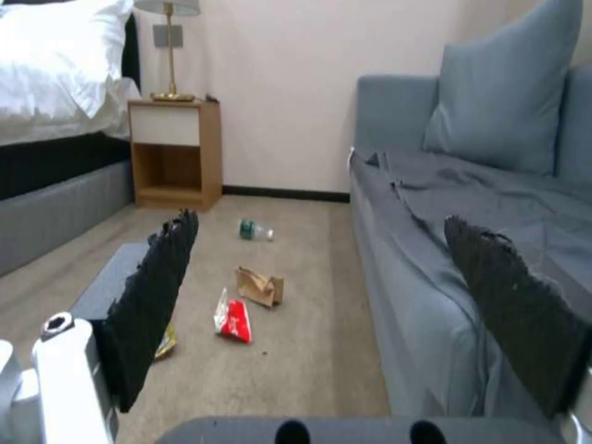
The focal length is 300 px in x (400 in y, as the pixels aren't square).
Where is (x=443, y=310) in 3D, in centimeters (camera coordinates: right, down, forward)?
(19.5, 8.8, 39.8)

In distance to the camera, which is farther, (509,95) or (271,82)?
(271,82)

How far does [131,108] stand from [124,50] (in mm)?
398

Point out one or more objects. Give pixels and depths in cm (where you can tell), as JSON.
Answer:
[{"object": "gold wrapper", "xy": [165, 340]}, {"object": "brown paper bag", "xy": [261, 287], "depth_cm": 94.2}, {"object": "clear bottle", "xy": [254, 230]}, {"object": "red-and-white carton", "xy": [233, 319], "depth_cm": 86.2}]

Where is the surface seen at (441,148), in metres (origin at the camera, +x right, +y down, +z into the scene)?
(0.695, -0.266, 1.431)

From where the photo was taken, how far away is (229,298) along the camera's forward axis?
99.9cm

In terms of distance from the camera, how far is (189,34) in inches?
71.06

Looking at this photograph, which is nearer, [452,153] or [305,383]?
[305,383]

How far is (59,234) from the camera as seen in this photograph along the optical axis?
1.226 metres

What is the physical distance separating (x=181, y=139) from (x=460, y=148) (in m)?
1.366

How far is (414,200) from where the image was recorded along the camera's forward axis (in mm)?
734

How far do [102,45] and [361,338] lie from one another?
1.733 meters

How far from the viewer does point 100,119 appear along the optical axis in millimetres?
1389

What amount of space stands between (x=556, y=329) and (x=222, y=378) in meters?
0.734

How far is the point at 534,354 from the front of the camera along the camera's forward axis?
0.081m

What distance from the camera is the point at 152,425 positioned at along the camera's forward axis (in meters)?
0.607

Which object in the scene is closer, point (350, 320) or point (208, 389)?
point (208, 389)

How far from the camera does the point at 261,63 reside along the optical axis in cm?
180.4
